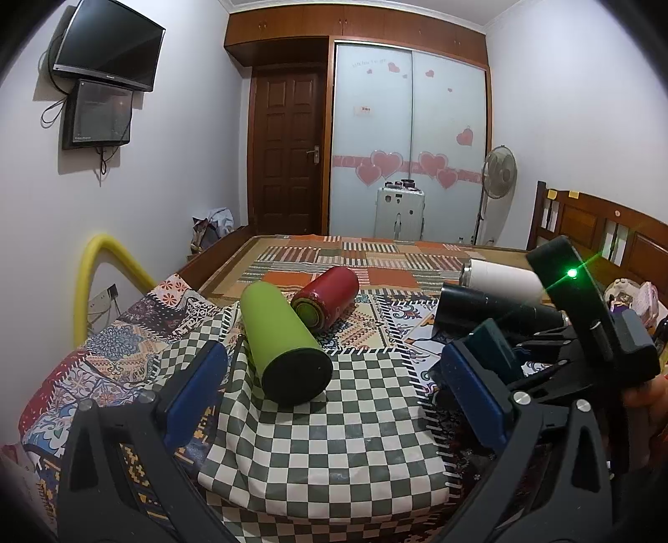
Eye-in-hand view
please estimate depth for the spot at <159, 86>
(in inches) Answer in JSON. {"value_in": 38.4}
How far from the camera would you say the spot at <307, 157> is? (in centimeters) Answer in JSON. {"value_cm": 260.1}
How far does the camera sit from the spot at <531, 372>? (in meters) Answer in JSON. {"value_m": 0.227}
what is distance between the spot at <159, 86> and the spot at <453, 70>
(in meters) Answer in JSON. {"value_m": 2.395}
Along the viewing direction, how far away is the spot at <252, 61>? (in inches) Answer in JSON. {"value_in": 79.4}
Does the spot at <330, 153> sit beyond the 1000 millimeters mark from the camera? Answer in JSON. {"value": true}
